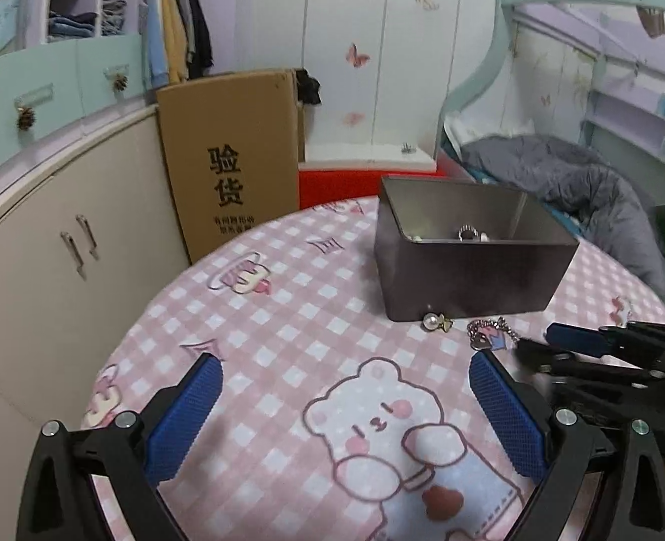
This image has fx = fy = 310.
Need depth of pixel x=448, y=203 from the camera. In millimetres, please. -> About 253mm from the camera.
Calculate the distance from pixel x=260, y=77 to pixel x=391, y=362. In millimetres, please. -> Around 873mm, point to point.
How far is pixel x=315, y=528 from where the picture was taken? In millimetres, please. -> About 106mm.
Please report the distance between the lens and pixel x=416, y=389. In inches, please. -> Looks like 6.6in.
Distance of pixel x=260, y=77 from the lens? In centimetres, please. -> It's about 75.2cm away.
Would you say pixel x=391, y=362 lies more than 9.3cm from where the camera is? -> Yep.
